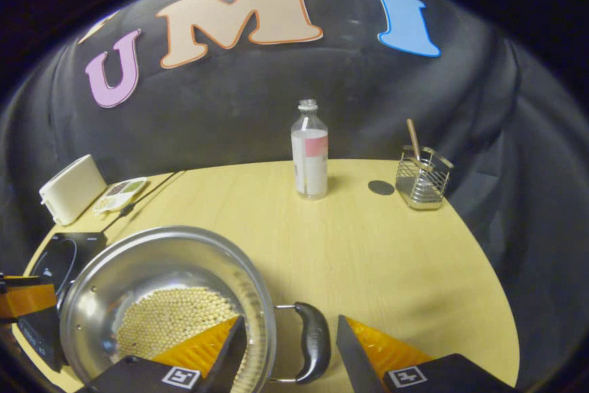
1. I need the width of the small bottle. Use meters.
0.055 meters
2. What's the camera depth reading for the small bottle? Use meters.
0.299 meters
